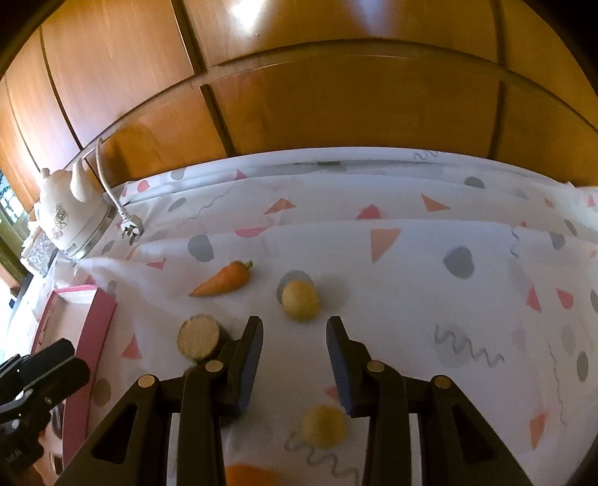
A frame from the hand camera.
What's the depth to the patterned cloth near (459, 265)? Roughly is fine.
15 cm.
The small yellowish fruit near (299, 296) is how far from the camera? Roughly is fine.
15 cm.
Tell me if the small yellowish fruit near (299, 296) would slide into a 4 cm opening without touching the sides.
Yes.
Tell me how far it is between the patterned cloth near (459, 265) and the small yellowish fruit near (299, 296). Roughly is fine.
13 cm.
